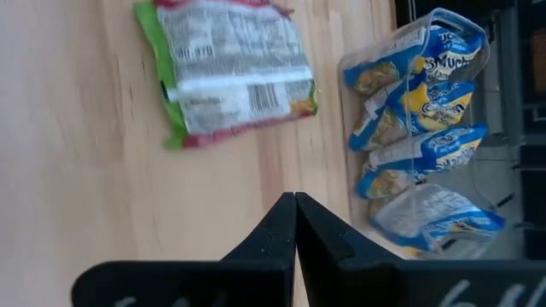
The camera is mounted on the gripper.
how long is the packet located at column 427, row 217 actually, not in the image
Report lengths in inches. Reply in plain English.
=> That's around 5.7 inches.
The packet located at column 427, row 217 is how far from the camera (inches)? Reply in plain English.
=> Approximately 12.0 inches.
